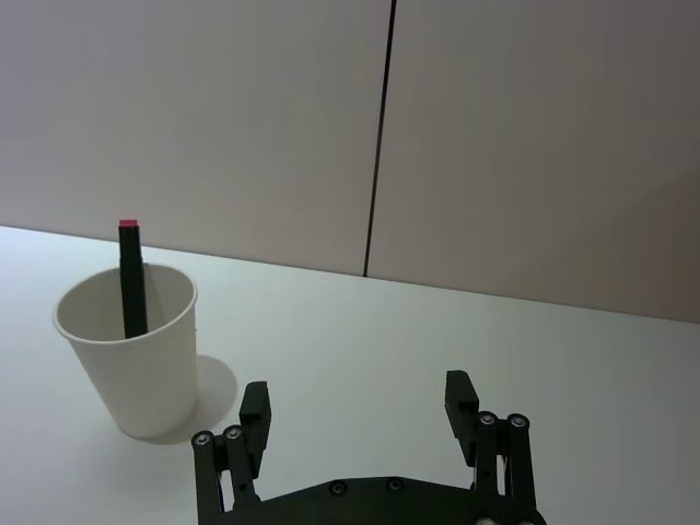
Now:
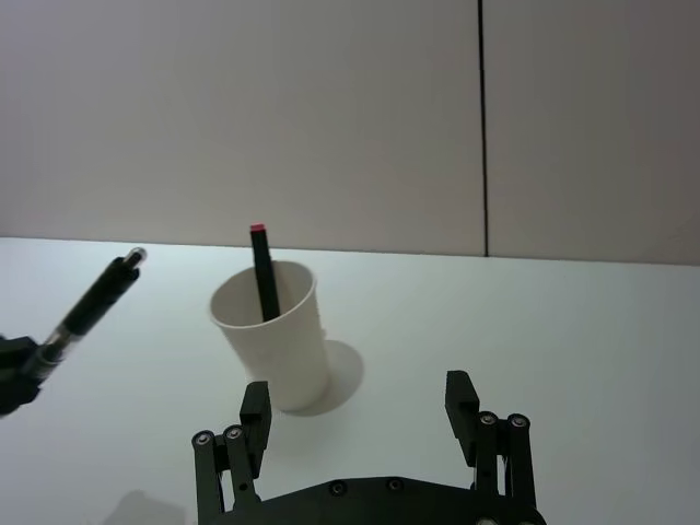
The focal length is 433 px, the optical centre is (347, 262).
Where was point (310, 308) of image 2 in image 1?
[188, 322]
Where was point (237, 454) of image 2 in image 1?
on the gripper
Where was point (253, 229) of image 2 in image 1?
[122, 224]
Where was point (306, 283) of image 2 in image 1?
[186, 293]
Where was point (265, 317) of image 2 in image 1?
[128, 331]
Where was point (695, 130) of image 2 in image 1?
[547, 186]
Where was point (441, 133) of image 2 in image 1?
[336, 150]
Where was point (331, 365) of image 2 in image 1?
[200, 384]
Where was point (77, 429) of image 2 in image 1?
out of view
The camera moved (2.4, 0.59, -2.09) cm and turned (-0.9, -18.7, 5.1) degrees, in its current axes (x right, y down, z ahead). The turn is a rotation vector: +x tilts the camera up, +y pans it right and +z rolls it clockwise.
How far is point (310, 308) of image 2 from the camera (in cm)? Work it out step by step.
In image 1: (188, 322)
Lens distortion: small
Without the rotation = (188, 322) rotated by (0.9, 18.7, -5.1) degrees = (341, 319)
Parallax in x = 341 - 310 = 31 px
Pixels from centre = 341 - 347 = -6 px
Depth = (focal length * move right - pixels from centre * move ahead) / parallax = (433 * 2.4 - (-6) * (-2.09)) / 31 = (1039.2 - 12.54) / 31 = 1026.66 / 31 = 33.1 cm
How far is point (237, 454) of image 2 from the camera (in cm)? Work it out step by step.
In image 1: it moves with the camera, so can't triangulate
Estimated depth ≈ 14.7 cm
